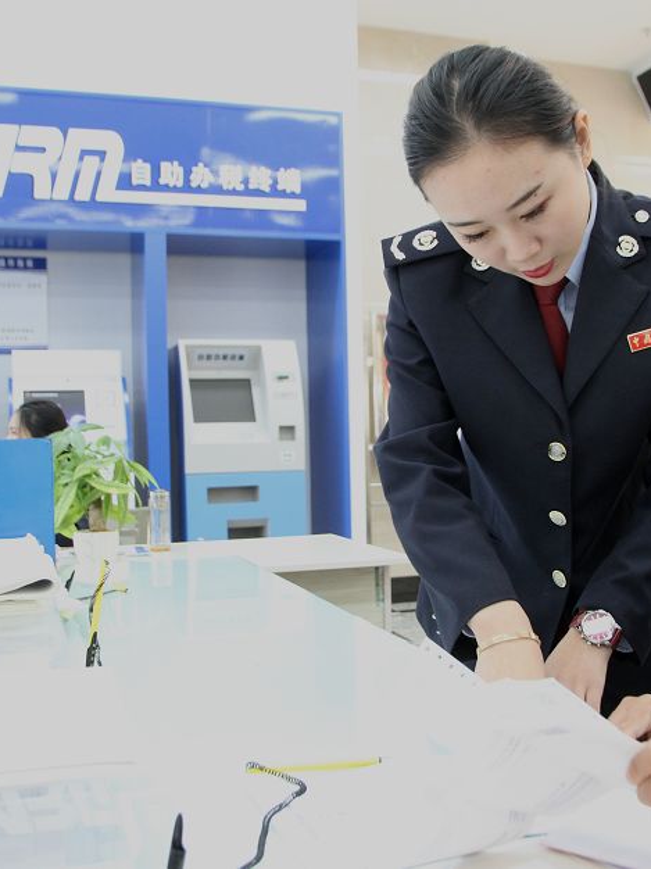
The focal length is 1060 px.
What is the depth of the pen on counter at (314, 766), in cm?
101.3
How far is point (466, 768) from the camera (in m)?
0.758
